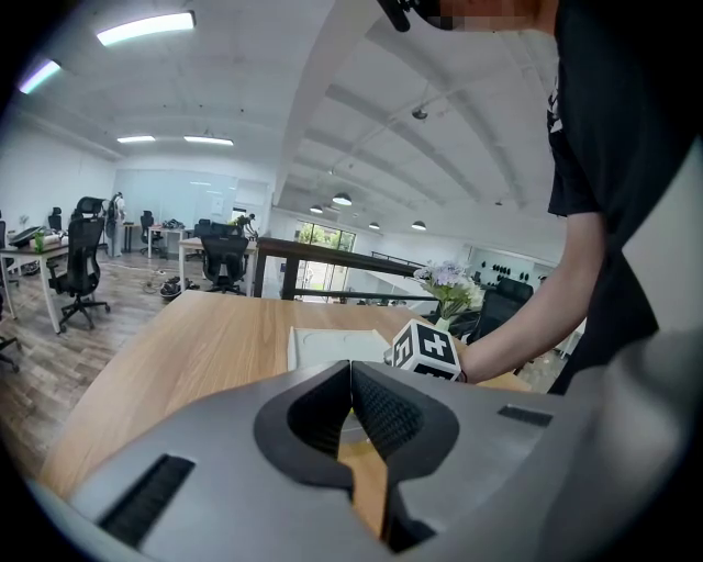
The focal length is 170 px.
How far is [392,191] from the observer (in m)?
5.283

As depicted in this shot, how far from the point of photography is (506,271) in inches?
197.78

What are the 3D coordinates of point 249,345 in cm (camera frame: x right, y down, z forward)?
(-27.4, 17.0, 39.2)

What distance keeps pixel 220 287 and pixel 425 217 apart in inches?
271.08

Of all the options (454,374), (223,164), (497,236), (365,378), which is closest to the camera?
(365,378)

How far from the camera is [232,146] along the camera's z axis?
3094 millimetres

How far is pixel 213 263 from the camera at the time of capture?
5.330 ft

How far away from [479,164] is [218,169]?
22.301 feet

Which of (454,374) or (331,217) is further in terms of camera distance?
(331,217)

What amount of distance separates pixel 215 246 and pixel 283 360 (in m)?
1.815

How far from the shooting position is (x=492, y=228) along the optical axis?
4686 mm

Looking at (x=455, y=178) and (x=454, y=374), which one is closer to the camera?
(x=454, y=374)

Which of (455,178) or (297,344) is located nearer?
(297,344)

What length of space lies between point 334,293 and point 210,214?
5.074 m

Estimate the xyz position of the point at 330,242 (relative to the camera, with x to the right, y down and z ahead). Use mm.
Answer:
(-813, -1535, 6193)

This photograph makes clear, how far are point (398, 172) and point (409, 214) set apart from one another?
2.369 metres

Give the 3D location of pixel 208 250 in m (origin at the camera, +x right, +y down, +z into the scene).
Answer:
(-1.578, -0.348, 1.485)

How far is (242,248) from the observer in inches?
66.49

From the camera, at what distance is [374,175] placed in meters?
4.506

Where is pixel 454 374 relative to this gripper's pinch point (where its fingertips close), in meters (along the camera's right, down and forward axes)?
(0.116, 0.058, 0.057)

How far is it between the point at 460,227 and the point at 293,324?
6.960m

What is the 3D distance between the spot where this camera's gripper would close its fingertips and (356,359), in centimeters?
27.4

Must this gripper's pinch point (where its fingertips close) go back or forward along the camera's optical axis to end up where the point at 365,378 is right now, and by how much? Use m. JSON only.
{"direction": "back", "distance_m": 0.021}

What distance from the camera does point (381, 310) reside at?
0.915 m

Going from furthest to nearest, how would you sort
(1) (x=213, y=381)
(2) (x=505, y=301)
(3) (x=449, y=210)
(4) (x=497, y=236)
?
(3) (x=449, y=210)
(4) (x=497, y=236)
(2) (x=505, y=301)
(1) (x=213, y=381)

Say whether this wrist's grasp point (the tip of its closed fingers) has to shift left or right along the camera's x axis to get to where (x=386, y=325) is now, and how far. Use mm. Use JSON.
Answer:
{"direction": "right", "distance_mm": 148}

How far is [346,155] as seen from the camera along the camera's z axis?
375.4 cm
